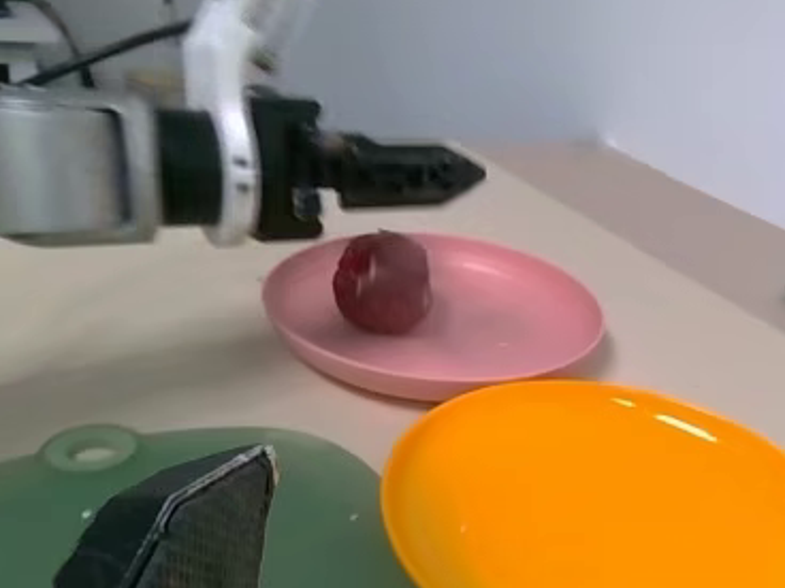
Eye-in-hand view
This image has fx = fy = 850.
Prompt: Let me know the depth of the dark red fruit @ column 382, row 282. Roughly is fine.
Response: Around 45 centimetres.

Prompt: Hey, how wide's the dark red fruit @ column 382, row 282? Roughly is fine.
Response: It measures about 5 centimetres.

